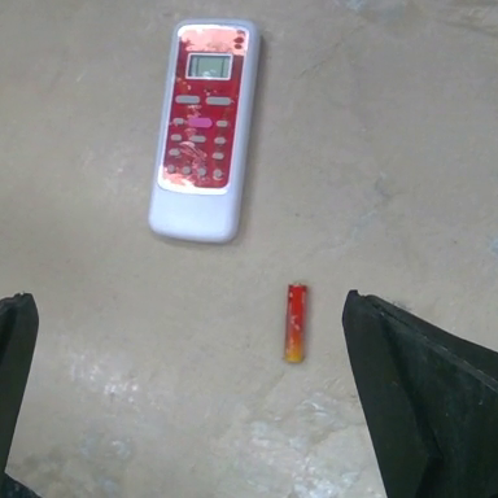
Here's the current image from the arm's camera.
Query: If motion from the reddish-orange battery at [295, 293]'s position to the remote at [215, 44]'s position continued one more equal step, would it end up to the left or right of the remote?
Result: left
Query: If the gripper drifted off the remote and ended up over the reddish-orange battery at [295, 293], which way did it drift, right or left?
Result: right
